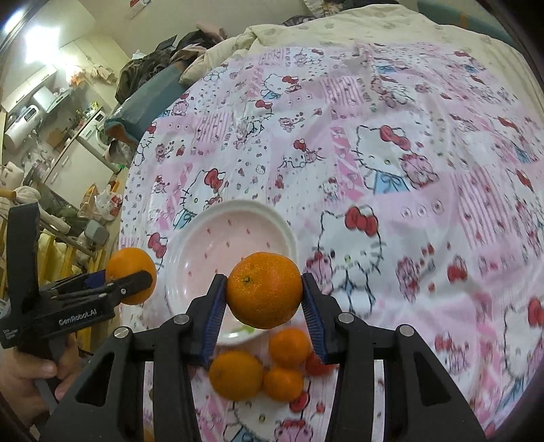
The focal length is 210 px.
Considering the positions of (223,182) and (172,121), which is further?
(172,121)

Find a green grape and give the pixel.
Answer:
(247,328)

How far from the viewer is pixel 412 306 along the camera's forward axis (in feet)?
0.56

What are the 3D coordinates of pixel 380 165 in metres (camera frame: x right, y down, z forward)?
(0.160, -0.084, 0.248)

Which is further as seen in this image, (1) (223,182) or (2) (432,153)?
(1) (223,182)

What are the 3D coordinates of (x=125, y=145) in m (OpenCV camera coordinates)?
(-0.551, -0.324, 0.658)

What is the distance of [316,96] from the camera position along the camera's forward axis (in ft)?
1.22

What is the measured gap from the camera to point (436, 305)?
0.15 m

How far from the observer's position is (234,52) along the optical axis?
630mm

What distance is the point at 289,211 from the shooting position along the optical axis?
0.28 meters

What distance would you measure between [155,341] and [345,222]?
227 mm

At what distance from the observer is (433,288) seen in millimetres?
165

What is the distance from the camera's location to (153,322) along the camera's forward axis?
0.27 m

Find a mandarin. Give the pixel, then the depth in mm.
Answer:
(264, 290), 98 mm

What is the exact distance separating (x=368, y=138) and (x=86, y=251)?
5.288ft

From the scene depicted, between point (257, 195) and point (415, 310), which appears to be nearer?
point (415, 310)

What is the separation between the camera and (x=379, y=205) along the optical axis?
0.732 feet

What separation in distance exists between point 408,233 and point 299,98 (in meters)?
0.35

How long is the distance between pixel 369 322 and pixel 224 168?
1.115 ft
